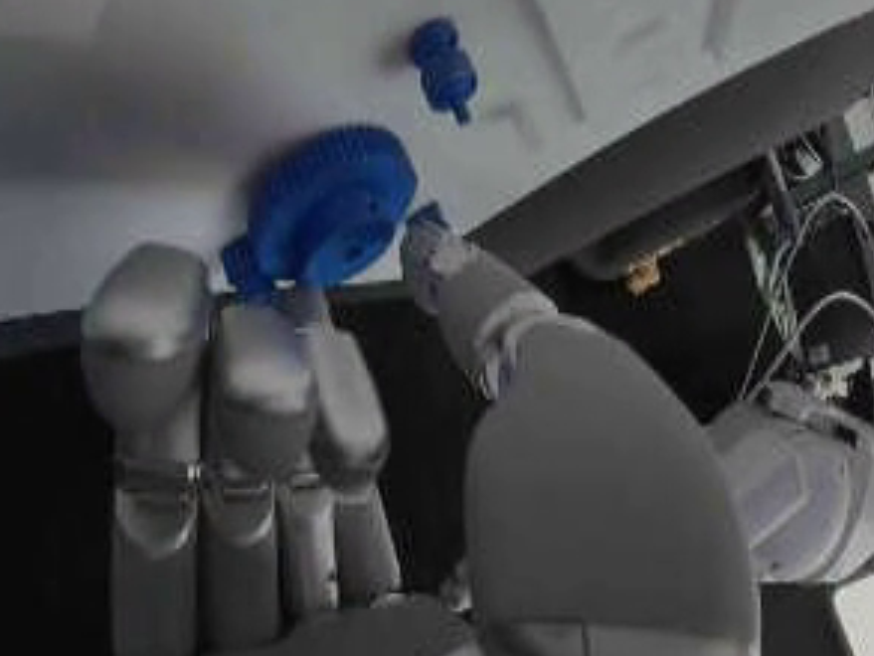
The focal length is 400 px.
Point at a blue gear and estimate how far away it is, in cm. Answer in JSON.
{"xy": [338, 204], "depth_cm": 11.9}
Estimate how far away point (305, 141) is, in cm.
11.0
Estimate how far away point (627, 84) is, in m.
0.134
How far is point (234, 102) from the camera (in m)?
0.084
